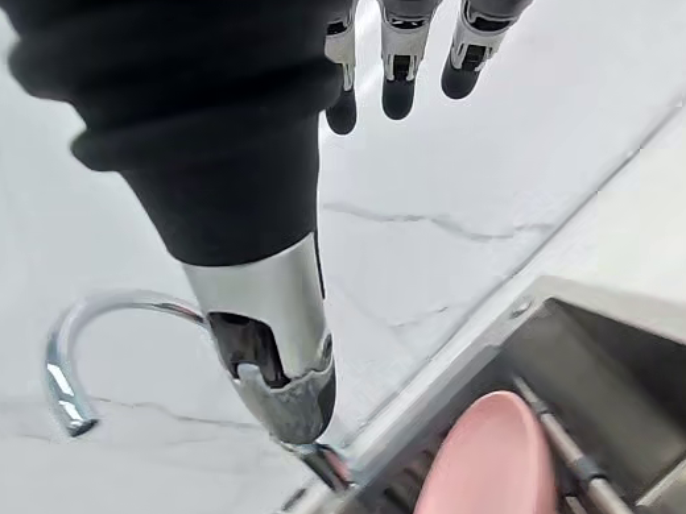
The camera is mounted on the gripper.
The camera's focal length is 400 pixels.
point x=486, y=224 distance from point x=19, y=431 (mm)	641
Distance (point x=356, y=194, point x=578, y=208) (mm)	292
depth at point x=218, y=326 (mm)	65
camera depth of point x=418, y=98 (mm)	521
point x=356, y=194 distance to camera (mm)	533
estimated 3D distance, point x=218, y=326 to point x=479, y=173 (mm)	538
